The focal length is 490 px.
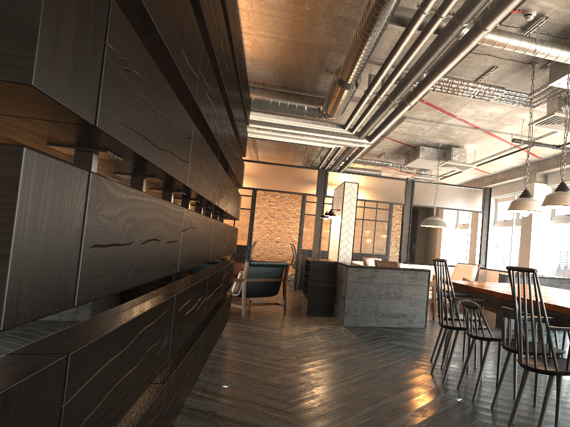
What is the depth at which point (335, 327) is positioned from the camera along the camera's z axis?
6.57 meters

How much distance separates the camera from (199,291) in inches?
127

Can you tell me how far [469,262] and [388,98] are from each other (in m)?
8.09

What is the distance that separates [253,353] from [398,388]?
1.69 metres

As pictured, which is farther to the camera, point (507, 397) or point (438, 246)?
point (438, 246)

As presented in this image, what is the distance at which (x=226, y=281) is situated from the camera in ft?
17.5

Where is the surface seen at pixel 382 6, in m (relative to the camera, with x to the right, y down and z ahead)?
(0.67, -1.47, 3.49)

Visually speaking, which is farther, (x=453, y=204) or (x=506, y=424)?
(x=453, y=204)

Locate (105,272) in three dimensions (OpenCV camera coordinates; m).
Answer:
(-0.42, 0.15, 1.40)

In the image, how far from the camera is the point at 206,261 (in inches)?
136

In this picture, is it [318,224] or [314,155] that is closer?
[314,155]

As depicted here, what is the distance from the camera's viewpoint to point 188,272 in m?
3.14

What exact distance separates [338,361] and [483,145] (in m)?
5.47

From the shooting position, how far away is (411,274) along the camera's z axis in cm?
676

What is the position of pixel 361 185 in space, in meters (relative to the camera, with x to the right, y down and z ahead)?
(1.67, -0.63, 11.04)

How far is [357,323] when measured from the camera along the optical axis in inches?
264

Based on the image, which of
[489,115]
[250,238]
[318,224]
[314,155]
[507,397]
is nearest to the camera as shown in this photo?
[507,397]

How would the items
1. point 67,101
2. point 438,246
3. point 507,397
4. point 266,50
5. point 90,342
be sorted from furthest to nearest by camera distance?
1. point 438,246
2. point 266,50
3. point 507,397
4. point 90,342
5. point 67,101

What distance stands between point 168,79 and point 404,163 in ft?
28.0

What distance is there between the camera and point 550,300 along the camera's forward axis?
10.4ft

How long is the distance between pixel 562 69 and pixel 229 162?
125 inches

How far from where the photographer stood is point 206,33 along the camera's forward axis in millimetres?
2663

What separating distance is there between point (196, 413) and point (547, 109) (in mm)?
4783
